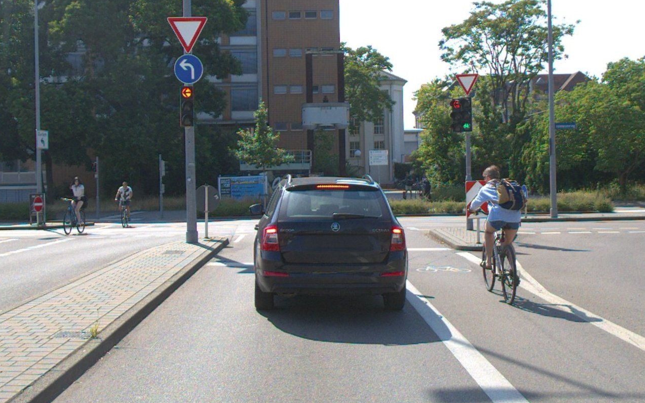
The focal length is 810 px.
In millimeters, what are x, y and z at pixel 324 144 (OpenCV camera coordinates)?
(137, -4785, 70705)

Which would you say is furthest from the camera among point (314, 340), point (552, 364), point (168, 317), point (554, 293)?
point (554, 293)

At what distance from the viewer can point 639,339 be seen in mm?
7724

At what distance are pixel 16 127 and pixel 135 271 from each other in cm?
4700

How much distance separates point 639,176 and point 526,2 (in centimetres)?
1862

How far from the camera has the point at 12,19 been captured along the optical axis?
5296cm

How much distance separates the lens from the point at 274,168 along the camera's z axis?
5543 centimetres

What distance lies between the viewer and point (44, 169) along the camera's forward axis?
2746 inches

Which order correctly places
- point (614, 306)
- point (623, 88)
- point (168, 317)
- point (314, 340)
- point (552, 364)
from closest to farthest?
point (552, 364), point (314, 340), point (168, 317), point (614, 306), point (623, 88)

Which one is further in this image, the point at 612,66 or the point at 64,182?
the point at 64,182

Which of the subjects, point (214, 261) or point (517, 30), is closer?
point (214, 261)

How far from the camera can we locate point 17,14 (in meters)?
53.2

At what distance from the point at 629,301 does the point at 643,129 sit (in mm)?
37712

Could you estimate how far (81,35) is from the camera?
58.5 meters

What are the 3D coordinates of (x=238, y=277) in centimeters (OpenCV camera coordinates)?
(-124, 106, 1207)

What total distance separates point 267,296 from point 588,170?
52.8 meters

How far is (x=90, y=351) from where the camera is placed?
21.7 ft

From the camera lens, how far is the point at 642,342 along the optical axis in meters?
7.56

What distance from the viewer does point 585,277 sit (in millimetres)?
12241

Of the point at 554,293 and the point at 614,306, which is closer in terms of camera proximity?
the point at 614,306

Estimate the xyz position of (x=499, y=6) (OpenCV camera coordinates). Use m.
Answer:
(15.70, -16.54, 71.78)

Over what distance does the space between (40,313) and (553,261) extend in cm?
934

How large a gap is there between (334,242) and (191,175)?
5480 cm
